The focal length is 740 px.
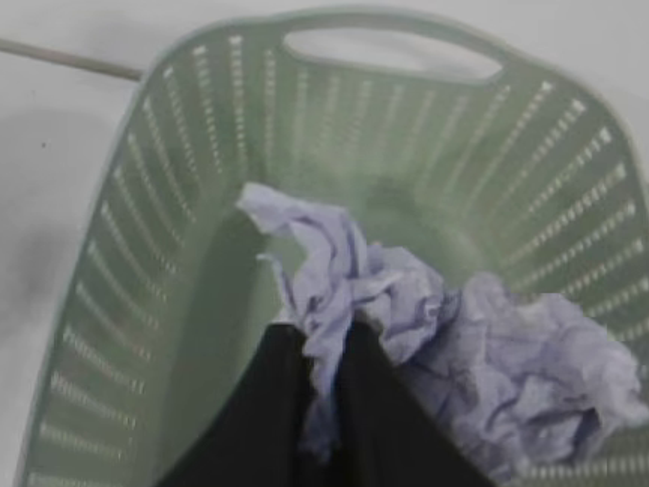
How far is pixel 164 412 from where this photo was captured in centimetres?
26.3

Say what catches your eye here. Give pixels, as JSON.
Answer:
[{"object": "waste paper", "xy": [469, 347]}]

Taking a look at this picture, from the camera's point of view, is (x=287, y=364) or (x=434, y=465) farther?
(x=287, y=364)

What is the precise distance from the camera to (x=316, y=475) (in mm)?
107

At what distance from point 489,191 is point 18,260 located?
0.588ft

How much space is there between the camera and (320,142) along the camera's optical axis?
269 millimetres

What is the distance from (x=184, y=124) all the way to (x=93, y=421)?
0.094 metres

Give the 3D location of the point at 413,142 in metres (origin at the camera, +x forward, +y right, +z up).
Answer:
(0.261, 0.032, 0.036)

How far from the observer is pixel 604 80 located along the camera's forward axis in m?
0.331

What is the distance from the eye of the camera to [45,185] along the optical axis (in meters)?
0.292

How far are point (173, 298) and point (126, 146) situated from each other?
83 millimetres

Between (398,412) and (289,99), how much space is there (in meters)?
0.174

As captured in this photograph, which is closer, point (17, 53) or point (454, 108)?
point (454, 108)

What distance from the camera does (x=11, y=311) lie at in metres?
0.275

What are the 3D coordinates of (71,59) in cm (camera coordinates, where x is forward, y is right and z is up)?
(31.2, -10.8, 7.9)

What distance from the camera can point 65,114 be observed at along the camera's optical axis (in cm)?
30.3

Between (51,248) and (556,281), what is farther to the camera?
(51,248)

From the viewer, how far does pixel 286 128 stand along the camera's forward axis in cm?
26.3
